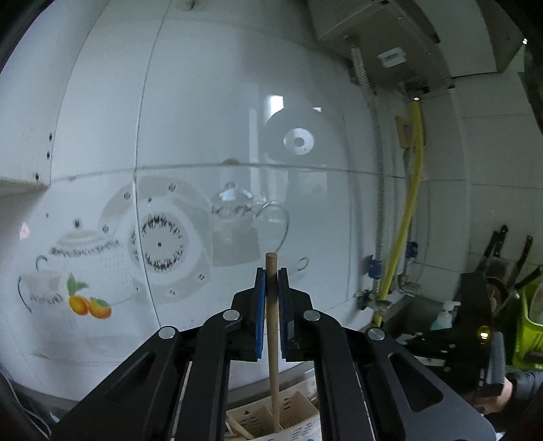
sensor-to-spot at (282, 372) distance (centimetres): 31.5
sensor-to-spot at (349, 53) distance (centimetres): 30.5
sensor-to-spot at (100, 249) distance (centimetres): 17.6
sensor-to-spot at (369, 281) distance (centimetres): 41.1
sensor-to-spot at (379, 71) distance (centimetres): 32.8
sensor-to-spot at (211, 58) distance (centimetres): 21.6
